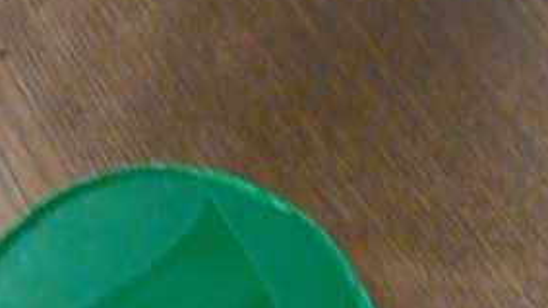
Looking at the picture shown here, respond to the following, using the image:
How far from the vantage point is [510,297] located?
17.5 cm

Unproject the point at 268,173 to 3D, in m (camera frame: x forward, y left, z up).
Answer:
(0.185, 0.002, -0.006)

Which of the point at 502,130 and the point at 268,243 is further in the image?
the point at 502,130

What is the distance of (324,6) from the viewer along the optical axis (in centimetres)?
20.5

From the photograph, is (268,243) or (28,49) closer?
(268,243)

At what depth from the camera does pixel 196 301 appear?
0.295 feet

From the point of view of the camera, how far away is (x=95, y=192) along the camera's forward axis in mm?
95

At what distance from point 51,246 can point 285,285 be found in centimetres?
3.6

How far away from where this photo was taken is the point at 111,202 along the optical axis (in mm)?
95

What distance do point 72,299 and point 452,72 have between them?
14.2cm

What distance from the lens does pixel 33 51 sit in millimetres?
198

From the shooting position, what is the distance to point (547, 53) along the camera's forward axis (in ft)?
0.656

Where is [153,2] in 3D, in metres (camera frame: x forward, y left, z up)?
(0.204, 0.040, 0.049)

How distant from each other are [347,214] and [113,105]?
0.256 ft

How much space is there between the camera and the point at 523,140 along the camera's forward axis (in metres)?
0.190

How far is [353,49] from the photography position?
0.200 meters

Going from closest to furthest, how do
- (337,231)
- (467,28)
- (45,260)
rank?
1. (45,260)
2. (337,231)
3. (467,28)

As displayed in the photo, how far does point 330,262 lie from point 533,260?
0.351ft

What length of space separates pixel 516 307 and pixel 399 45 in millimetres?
82

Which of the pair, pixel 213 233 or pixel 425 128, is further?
pixel 425 128

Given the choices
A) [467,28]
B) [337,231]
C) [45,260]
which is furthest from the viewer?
[467,28]

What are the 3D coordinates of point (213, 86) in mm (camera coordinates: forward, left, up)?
(195, 19, 21)
